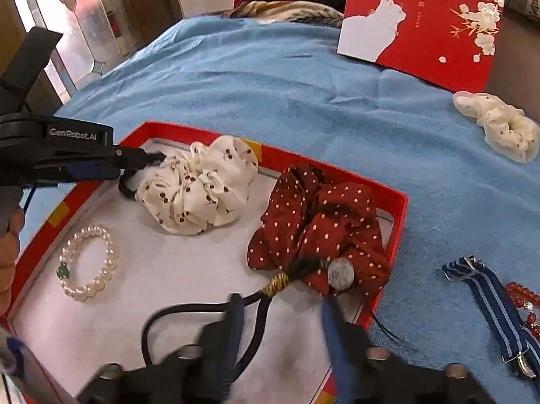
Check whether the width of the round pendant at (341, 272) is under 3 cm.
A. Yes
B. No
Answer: A. Yes
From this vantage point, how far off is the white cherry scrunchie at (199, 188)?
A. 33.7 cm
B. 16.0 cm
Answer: B. 16.0 cm
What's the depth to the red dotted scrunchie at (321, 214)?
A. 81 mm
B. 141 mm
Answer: B. 141 mm
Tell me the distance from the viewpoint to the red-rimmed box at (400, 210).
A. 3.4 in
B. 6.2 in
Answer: B. 6.2 in
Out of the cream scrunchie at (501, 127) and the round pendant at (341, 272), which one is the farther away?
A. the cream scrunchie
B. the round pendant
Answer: A. the cream scrunchie
